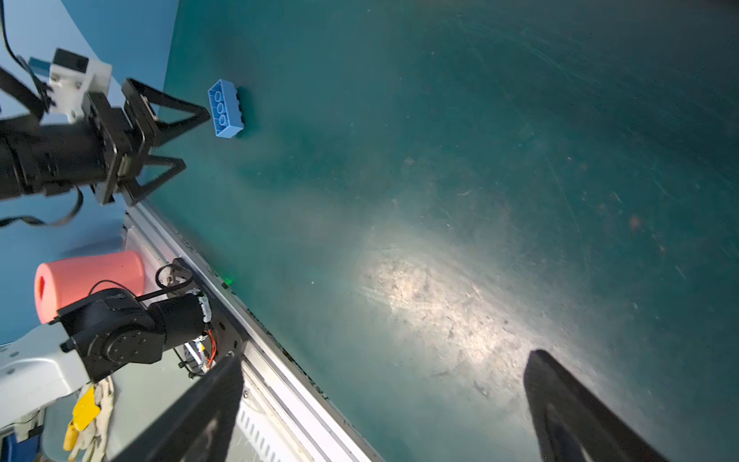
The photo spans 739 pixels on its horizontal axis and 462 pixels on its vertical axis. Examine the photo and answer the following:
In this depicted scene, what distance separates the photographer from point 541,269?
0.226m

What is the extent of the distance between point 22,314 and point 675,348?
0.931 meters

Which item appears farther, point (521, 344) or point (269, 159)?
point (269, 159)

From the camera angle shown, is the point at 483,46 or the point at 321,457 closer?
the point at 483,46

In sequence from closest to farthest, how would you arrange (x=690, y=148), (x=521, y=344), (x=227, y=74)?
1. (x=690, y=148)
2. (x=521, y=344)
3. (x=227, y=74)

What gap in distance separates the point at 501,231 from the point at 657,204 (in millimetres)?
93

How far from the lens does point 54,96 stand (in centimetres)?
25.3

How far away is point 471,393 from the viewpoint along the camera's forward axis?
264 millimetres

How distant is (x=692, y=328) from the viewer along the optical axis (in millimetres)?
186

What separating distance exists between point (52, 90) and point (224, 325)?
30.0 centimetres

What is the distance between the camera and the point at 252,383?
0.417m

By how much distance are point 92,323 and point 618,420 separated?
1.417 feet

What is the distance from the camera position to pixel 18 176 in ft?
0.796

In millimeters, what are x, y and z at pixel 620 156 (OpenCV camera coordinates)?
(165, -46, 194)

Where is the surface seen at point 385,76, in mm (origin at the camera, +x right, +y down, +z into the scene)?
(15, -140, 279)

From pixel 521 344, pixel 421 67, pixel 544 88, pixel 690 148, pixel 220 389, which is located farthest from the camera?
pixel 421 67

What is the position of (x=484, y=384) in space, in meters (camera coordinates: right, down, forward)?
(0.094, 0.115, 0.257)

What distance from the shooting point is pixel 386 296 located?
11.83 inches

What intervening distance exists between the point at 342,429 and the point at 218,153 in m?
0.368

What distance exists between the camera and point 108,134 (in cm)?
25.9

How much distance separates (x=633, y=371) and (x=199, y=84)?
1.895 ft

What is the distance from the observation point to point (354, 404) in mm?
332

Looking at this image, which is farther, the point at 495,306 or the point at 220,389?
the point at 495,306
